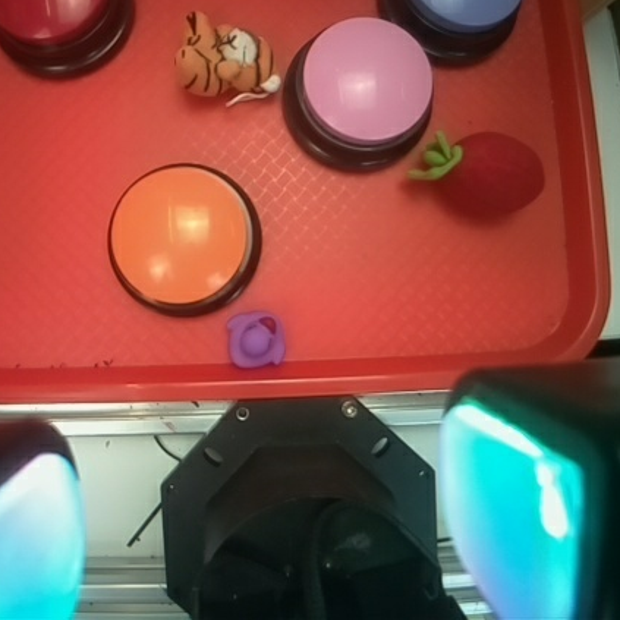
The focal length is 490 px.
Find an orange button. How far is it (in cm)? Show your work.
Pixel: (181, 230)
Opposite edges: (184, 164), (184, 315)
Span in the image = 315 − 164 = 151 px
Real span ≈ 8.2 cm
Distance from the camera = focal length × real span / span in the image = 490 × 8.2 / 151 = 26.6 cm
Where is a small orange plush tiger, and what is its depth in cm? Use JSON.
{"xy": [220, 60], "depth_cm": 26.5}
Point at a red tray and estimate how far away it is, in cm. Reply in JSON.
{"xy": [38, 285], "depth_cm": 28.5}
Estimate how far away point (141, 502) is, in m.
0.281
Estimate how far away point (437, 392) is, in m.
0.284
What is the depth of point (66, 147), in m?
0.290
